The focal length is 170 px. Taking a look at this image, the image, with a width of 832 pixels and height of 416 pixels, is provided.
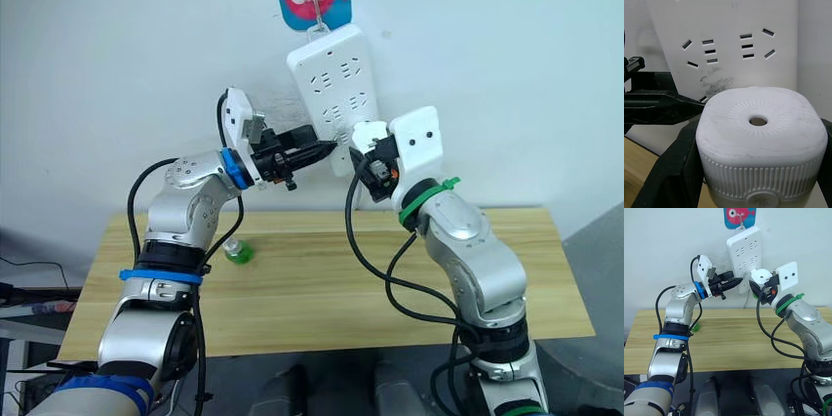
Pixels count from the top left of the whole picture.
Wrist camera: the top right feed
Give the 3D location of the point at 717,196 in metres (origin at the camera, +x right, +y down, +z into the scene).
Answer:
(-0.004, 0.039, 0.071)

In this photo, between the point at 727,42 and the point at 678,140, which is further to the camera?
the point at 727,42

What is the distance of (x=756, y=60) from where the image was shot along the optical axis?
4.16 inches

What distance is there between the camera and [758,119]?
8.0cm

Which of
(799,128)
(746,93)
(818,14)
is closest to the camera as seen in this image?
(799,128)

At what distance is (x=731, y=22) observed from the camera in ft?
0.31

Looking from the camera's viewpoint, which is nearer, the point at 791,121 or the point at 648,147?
the point at 791,121

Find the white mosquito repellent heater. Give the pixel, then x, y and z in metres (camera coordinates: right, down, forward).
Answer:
(758, 121), at (0.015, 0.009, 0.081)

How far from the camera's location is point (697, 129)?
74 mm

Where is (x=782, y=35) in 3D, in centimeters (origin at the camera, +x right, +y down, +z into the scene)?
(3.3, -4.1, 9.7)

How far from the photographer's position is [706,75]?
0.374 feet

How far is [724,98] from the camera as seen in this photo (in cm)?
9.2

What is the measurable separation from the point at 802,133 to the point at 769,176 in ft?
0.07

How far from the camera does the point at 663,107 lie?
11.6 cm

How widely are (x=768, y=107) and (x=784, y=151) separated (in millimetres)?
28

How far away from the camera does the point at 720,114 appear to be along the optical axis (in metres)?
0.08

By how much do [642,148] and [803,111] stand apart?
1.369 feet

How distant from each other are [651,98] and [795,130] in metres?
0.10
